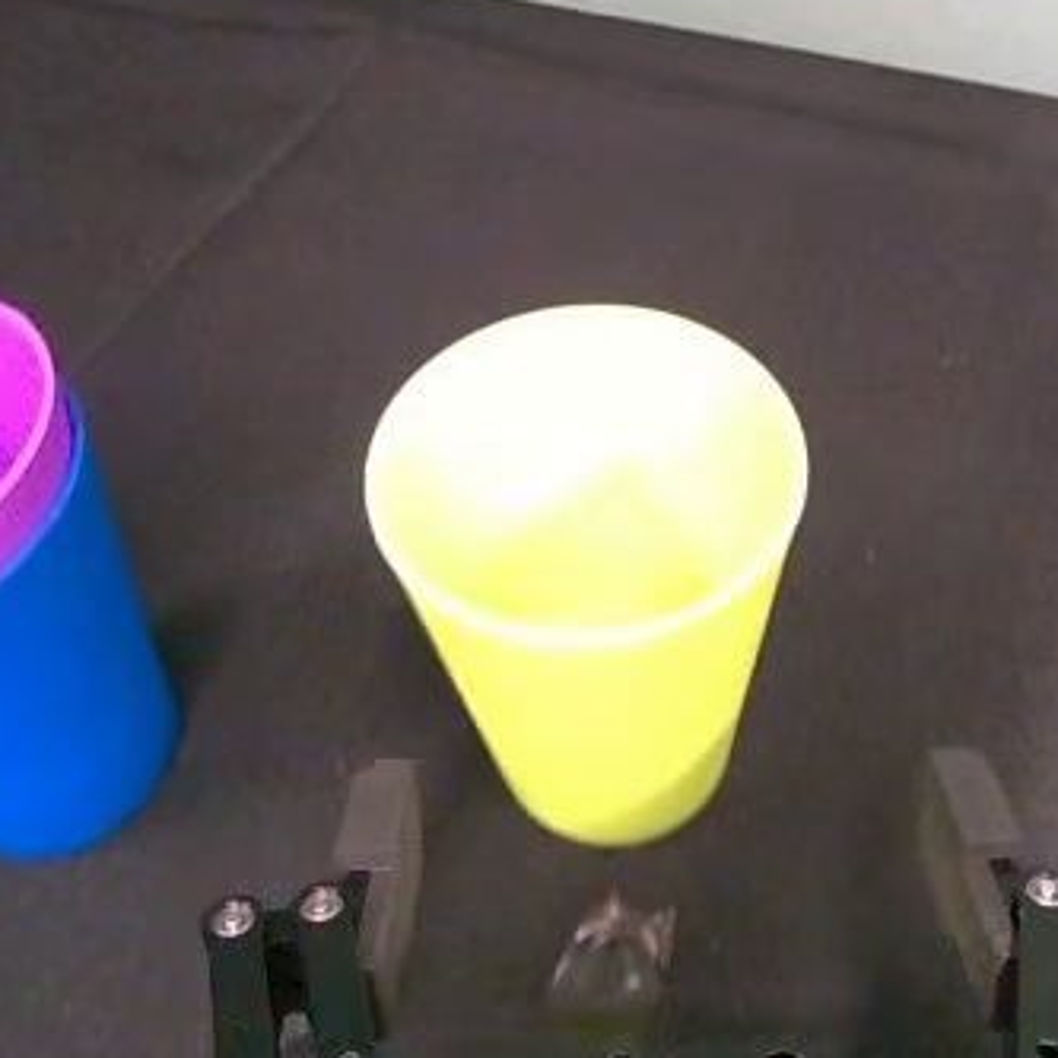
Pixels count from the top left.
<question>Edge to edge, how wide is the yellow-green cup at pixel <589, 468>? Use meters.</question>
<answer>0.058 m.</answer>
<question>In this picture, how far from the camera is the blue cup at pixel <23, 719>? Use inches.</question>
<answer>7.6 in.</answer>
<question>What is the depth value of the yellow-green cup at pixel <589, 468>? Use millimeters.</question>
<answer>217 mm.</answer>
